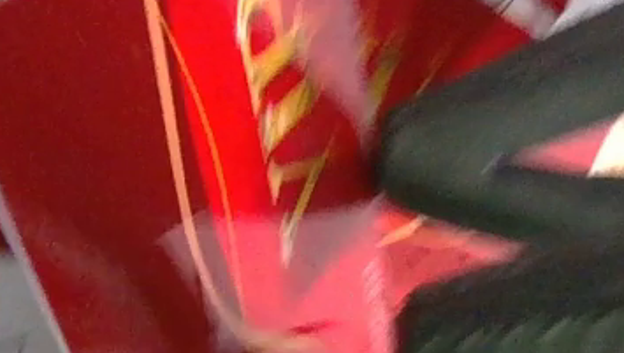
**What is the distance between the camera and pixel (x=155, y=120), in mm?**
around 71 mm

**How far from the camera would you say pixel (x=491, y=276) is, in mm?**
around 70 mm

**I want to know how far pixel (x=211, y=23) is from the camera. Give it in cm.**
around 7.4 cm

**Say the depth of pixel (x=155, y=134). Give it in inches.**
around 2.8 in

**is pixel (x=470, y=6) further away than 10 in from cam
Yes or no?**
no

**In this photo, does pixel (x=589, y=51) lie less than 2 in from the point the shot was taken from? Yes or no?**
no

